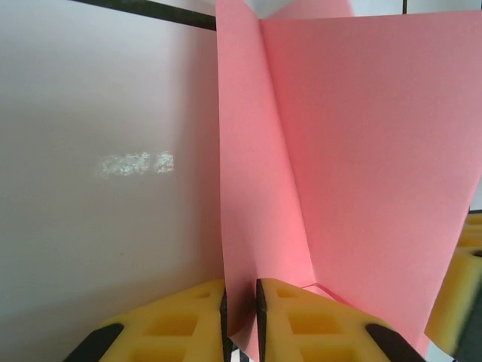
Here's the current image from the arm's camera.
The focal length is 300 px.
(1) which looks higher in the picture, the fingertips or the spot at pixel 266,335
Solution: In the picture, the fingertips appear higher than the spot at pixel 266,335.
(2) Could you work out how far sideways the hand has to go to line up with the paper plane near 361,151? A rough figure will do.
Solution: Best guess: 34 millimeters to the right.
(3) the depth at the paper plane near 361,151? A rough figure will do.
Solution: Maybe 86 millimeters.
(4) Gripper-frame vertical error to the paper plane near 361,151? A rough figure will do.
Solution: 42 millimeters up relative to the gripper axis.
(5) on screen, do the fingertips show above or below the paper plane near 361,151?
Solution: The fingertips appear below the paper plane near 361,151 in the image.
